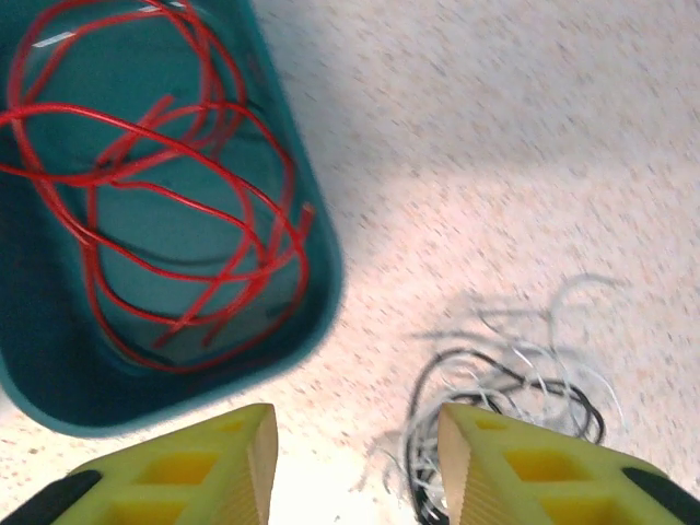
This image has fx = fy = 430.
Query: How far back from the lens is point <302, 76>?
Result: 27.1 centimeters
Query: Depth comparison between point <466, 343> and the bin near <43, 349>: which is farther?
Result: point <466, 343>
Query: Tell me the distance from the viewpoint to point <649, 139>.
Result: 28.4 centimeters
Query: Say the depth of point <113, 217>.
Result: 25.5 centimeters
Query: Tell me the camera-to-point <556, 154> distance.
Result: 27.9 centimeters
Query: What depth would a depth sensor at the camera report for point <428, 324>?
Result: 26.8 centimeters
